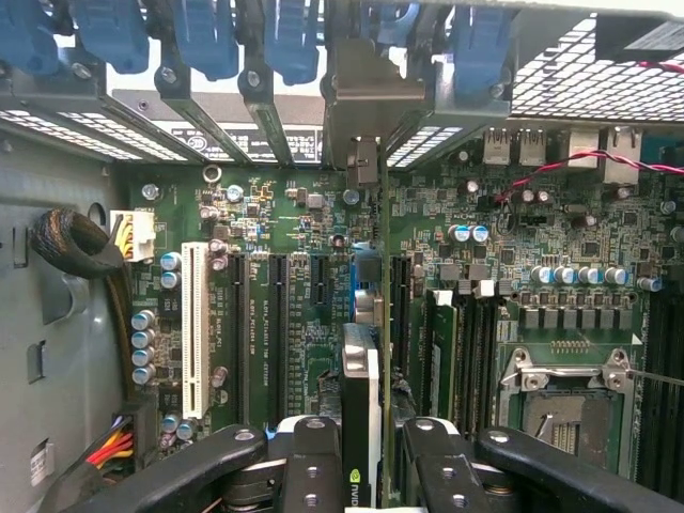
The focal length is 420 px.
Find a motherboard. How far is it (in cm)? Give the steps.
Position in the image: (518, 298)
Opposite edges: (135, 289), (647, 312)
Size in pixels = √((647 - 135)² + (312 - 289)²) = 513 px
True size ≈ 27.1 cm
Depth = focal length × true size / size in pixels = 420 × 27.1 / 513 = 22.2 cm
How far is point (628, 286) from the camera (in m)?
0.225
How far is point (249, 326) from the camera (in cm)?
21.5
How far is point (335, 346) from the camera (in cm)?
21.9
